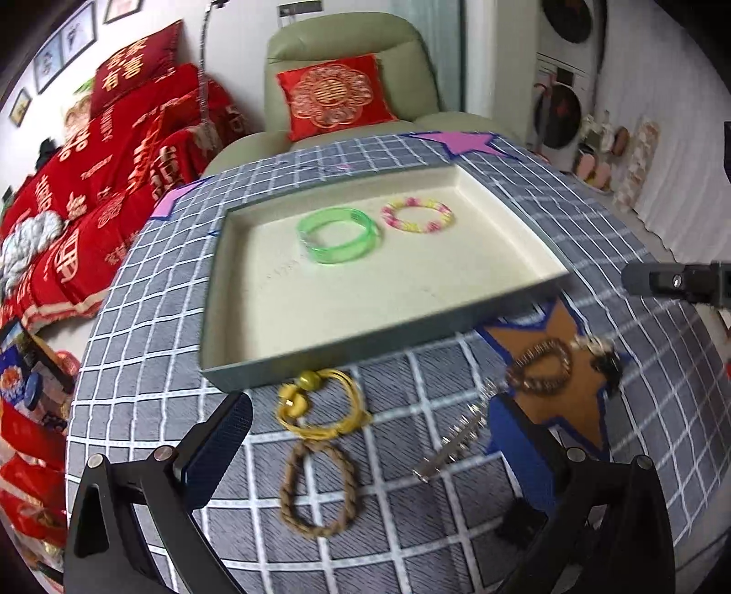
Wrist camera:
- the surface at <196, 165> distance to camera: 0.730 m
- the surface at <418, 409> vs the surface at <553, 441> farther: the surface at <418, 409>
- the surface at <348, 115> camera range: 0.860 m
- distance to the surface at <402, 122> minus distance to the surface at <272, 225>: 0.572 m
- the surface at <312, 430> distance from viewpoint: 0.156 m
- distance from the surface at <402, 122> to the surface at <348, 115>: 0.201 m
- est. distance the surface at <196, 165> to the surface at <418, 409>: 1.005 m
